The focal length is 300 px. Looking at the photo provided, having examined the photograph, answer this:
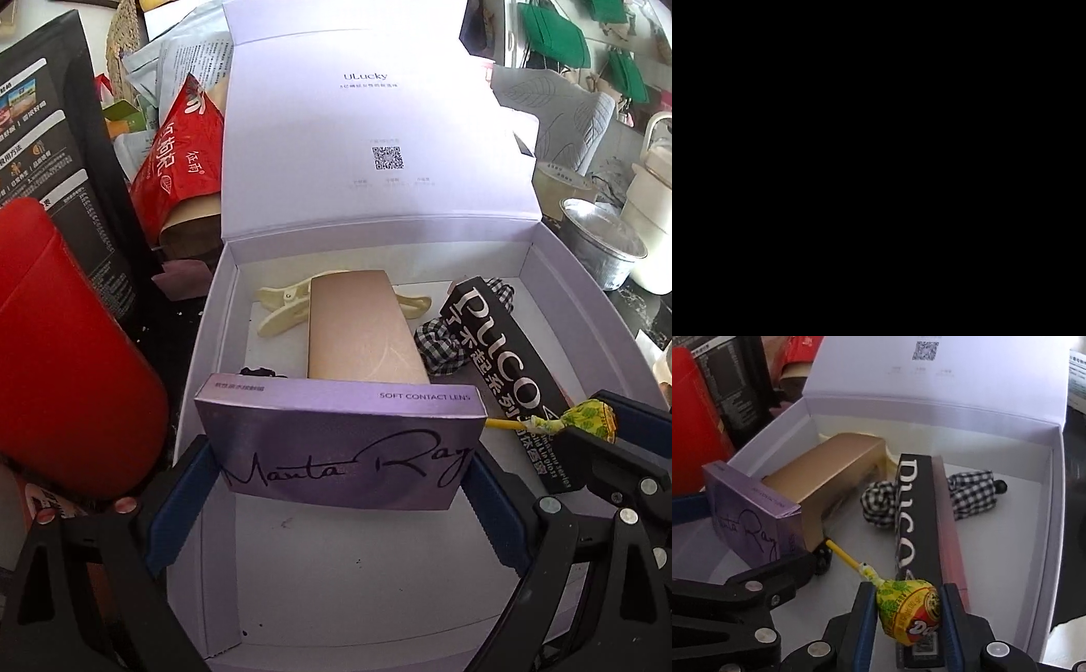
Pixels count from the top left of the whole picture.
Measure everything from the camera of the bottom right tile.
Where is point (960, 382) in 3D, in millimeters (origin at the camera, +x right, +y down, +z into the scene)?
(58, -89, 201)

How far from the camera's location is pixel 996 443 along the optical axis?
0.674 feet

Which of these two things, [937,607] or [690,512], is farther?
[690,512]

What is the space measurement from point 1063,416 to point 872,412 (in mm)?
147

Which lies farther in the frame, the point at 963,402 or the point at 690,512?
the point at 963,402

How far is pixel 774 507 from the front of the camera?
134 millimetres

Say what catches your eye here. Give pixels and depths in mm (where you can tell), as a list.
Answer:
- yellow-wrapped lollipop (909, 608): 104 mm
- long black box (914, 510): 154 mm
- gold box (826, 471): 181 mm
- open white gift box (1054, 521)
- checked scrunchie (881, 501): 187 mm

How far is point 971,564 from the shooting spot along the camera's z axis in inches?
6.84

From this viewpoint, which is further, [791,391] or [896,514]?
[791,391]

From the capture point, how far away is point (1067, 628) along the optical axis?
0.126 metres

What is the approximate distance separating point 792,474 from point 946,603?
12.1 cm

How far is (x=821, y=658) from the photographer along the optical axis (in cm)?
7.2

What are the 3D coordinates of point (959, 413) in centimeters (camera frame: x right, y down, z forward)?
(5.7, -6.5, 20.5)

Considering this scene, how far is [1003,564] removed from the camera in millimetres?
169

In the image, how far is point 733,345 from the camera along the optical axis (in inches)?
10.07

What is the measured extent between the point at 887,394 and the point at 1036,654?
202 mm

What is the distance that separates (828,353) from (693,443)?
0.473 feet

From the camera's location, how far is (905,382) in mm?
219
